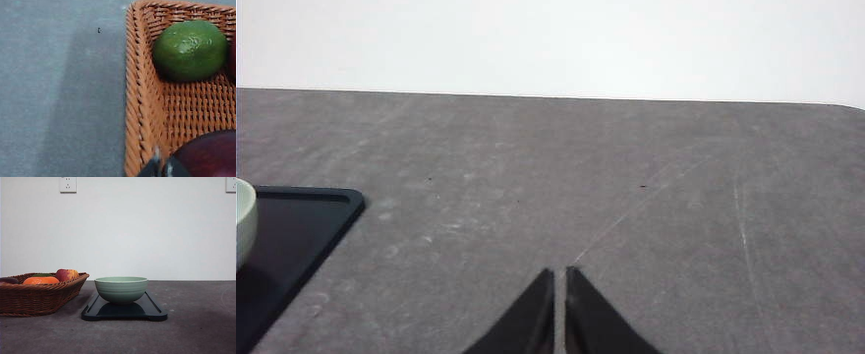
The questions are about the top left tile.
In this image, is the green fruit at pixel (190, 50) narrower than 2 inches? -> Nope.
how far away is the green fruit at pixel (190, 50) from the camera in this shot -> About 0.335 metres.
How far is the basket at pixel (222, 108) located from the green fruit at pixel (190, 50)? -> It's about 0.061 metres.
